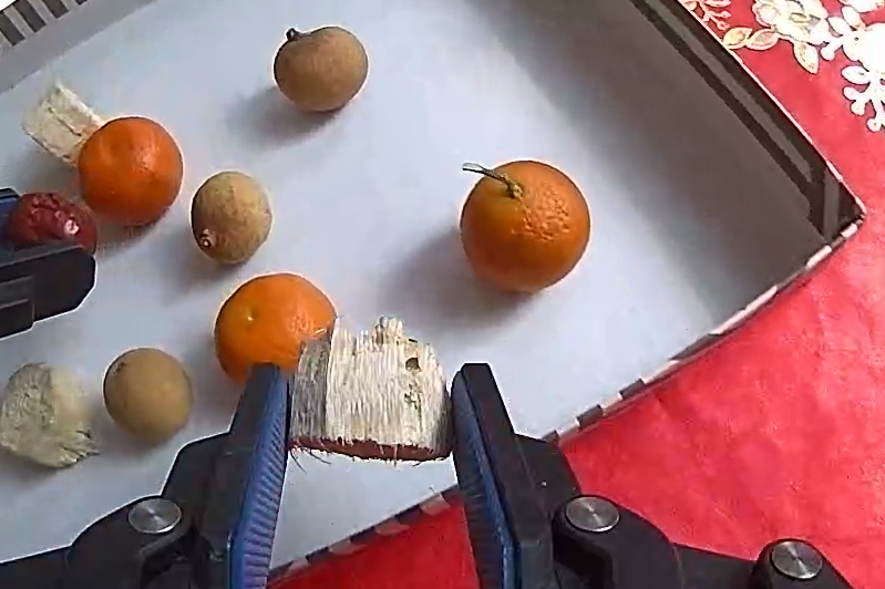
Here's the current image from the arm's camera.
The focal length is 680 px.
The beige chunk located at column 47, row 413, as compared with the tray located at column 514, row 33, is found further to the left in the image.
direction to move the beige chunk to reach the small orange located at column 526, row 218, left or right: right
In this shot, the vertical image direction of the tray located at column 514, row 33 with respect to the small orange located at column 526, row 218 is up.
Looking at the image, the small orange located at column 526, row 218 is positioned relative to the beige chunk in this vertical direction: up.
